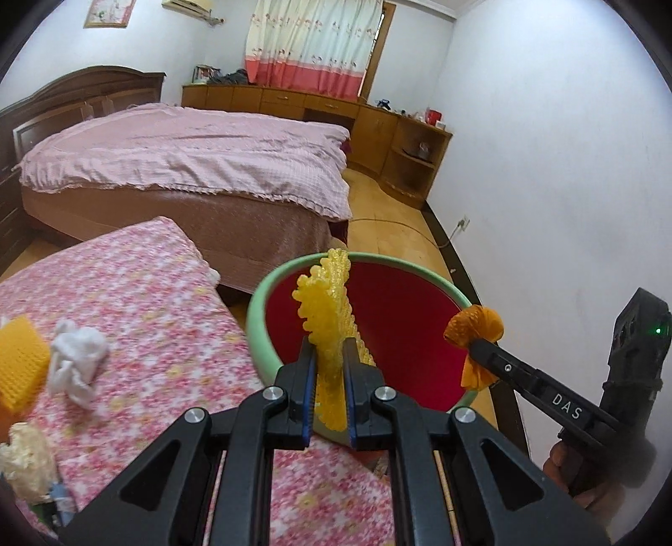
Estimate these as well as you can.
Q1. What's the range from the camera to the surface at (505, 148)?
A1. The range from the camera to the surface at (505, 148) is 1.09 metres.

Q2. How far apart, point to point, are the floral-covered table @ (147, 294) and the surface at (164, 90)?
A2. The distance of the floral-covered table @ (147, 294) from the surface at (164, 90) is about 3.28 metres.

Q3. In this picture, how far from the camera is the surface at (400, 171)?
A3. The camera is separated from the surface at (400, 171) by 2.37 metres.

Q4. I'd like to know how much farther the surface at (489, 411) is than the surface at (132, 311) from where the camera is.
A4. The camera's distance to the surface at (489, 411) is greater than its distance to the surface at (132, 311) by 0.64 metres.

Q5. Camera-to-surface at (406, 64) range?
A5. The distance from the camera to the surface at (406, 64) comes out to 2.23 metres.

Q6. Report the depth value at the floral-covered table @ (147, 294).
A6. In camera coordinates, the floral-covered table @ (147, 294) has a depth of 0.22 metres.

